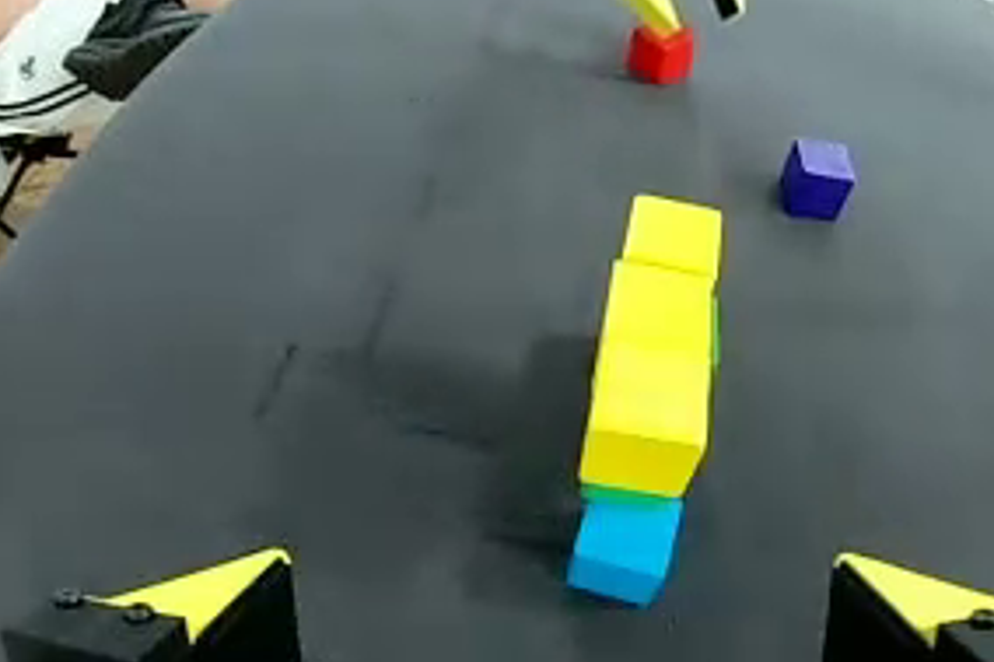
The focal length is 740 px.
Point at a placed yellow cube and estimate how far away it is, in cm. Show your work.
Location: (659, 306)
Edges: (606, 301), (713, 317)
Span in pixels = sqrt((713 - 606)^2 + (317 - 301)^2) = 108 px
True span: about 3.2 cm
Depth = focal length * true span / span in pixels = 740 * 3.2 / 108 = 21.9 cm
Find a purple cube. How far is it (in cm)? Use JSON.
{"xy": [817, 176], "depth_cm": 36.5}
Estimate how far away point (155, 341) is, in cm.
29.2
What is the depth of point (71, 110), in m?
0.950
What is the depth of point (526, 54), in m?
0.466
